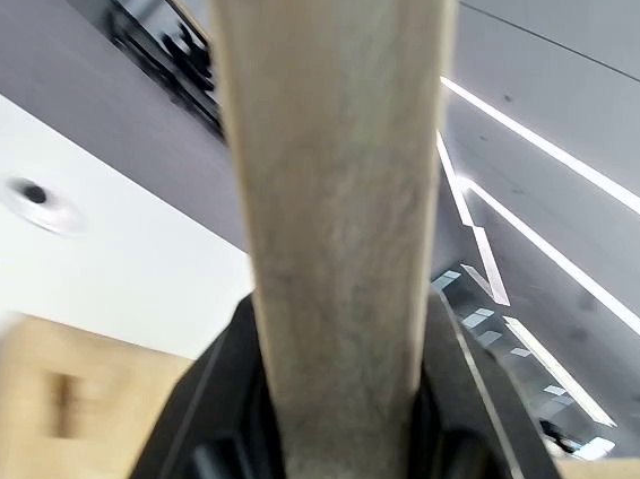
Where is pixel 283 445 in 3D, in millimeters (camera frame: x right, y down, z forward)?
(-7, 37, 59)

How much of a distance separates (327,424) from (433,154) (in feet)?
0.154

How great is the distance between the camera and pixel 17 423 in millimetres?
180

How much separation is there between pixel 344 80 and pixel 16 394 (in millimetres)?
254

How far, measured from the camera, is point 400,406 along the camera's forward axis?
0.056m

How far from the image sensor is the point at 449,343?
0.060 metres

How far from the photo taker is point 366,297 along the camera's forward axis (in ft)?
0.171

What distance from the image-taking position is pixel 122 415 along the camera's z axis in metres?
0.232

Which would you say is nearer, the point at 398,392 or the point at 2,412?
the point at 398,392

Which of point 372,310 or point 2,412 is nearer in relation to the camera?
point 372,310

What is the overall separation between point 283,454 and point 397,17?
0.227 feet

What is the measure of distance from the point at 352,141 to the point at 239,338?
0.133 ft

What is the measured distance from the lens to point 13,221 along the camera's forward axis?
0.938 ft

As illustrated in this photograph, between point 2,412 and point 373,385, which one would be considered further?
point 2,412

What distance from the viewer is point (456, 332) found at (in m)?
0.062

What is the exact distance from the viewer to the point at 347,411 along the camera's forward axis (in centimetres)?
5.6

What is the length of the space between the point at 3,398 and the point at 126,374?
8.1 centimetres

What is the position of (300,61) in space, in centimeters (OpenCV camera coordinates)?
(-0.2, -2.2, 4.4)

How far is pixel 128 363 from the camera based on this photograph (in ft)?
0.876

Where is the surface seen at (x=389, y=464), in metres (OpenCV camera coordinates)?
(0.013, 0.041, 0.059)

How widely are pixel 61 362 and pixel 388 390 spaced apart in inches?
10.05
